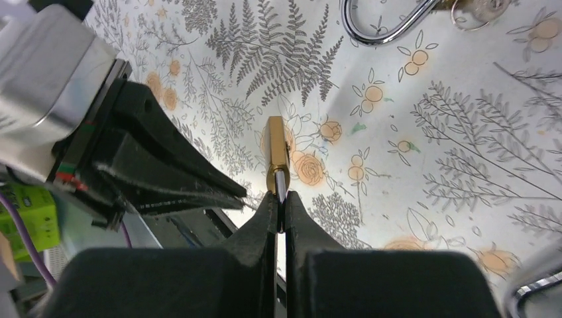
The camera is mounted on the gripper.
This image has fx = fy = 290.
Looking through the camera, point (491, 182) is about 17 cm away.
Point (346, 166) and point (464, 37) sit about 11 cm from each other.
Comparing point (490, 53) and point (346, 166), the more distant object is point (346, 166).
Ranking point (535, 238) and point (255, 41) by depth, the farther comes out as point (255, 41).
The range from the camera to point (464, 37) is 17 cm.
The range from the camera to point (386, 114) is 20 cm.
